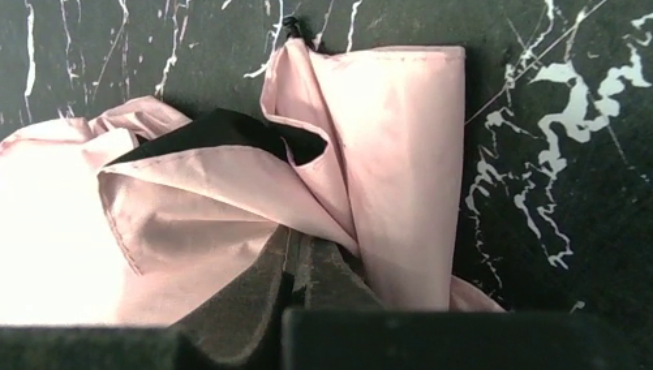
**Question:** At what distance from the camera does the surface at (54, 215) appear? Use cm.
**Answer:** I'd say 16 cm.

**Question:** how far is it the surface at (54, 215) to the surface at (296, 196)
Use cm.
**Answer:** Approximately 8 cm.

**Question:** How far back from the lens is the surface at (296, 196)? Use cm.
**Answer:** Approximately 14 cm.

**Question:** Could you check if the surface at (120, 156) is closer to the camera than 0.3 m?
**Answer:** yes

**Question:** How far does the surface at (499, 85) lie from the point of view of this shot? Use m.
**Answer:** 0.11 m or so.

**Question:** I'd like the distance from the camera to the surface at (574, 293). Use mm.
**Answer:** 110 mm from the camera.

